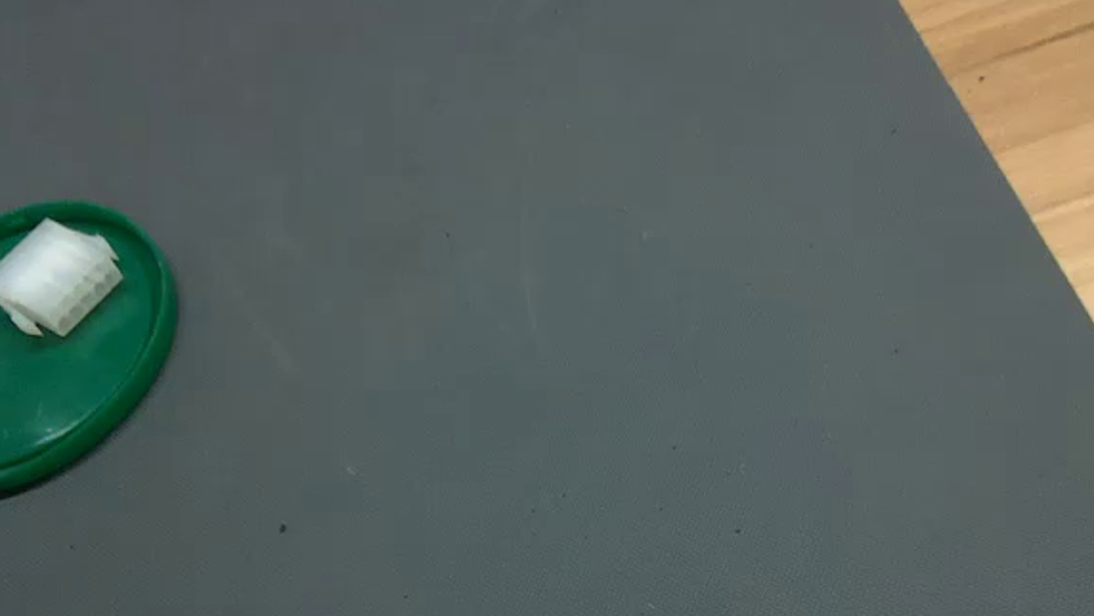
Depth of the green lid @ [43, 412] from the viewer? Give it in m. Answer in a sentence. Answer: The distance between the lens and the green lid @ [43, 412] is 0.294 metres.
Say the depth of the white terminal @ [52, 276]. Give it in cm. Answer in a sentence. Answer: The white terminal @ [52, 276] sits 30.1 centimetres from the camera.
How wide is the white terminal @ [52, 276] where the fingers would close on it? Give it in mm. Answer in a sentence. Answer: In reality, the white terminal @ [52, 276] is 30 millimetres wide.
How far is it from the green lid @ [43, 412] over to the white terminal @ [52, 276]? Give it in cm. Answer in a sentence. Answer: The actual distance between the green lid @ [43, 412] and the white terminal @ [52, 276] is close to 3.6 centimetres.
